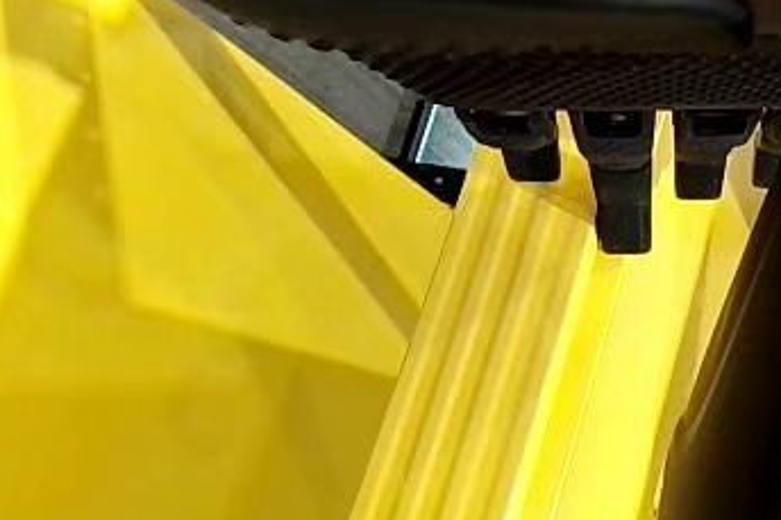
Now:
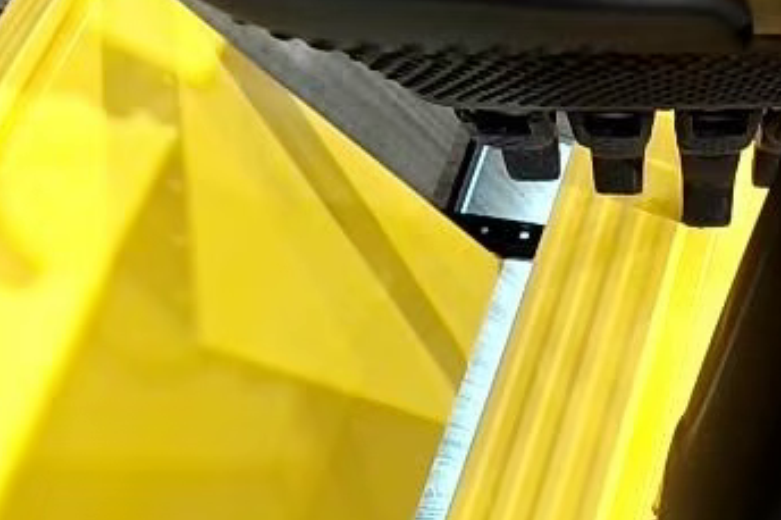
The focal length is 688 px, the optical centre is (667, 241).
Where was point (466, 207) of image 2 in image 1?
[421, 156]
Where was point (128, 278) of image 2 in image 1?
[45, 232]
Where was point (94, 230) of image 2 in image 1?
[4, 181]
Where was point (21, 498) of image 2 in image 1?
out of view
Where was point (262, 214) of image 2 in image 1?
[191, 164]
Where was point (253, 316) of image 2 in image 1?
[187, 272]
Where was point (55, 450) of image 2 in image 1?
out of view
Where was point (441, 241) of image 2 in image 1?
[391, 193]
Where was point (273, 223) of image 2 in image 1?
[205, 173]
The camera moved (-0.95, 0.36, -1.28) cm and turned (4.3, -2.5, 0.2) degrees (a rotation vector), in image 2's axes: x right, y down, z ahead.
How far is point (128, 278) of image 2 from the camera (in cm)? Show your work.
In image 1: (45, 232)
Lens distortion: small
Corrected for the turn = (45, 232) rotated by (-4.3, 2.5, -0.2) degrees = (96, 285)
Disparity in x = 96 − 128 = -32 px
Pixels from centre = 96 − 667 = -571 px
Depth = (focal length × move right − pixels from centre × move ahead) / disparity = (688 × (-0.95) − (-571) × (-1.28)) / (-32) = (-653.6 − 730.88) / (-32) = -1384.48 / (-32) = 43.3 cm
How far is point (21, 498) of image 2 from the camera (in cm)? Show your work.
In image 1: out of view, so can't triangulate
Depth ≈ 38.6 cm
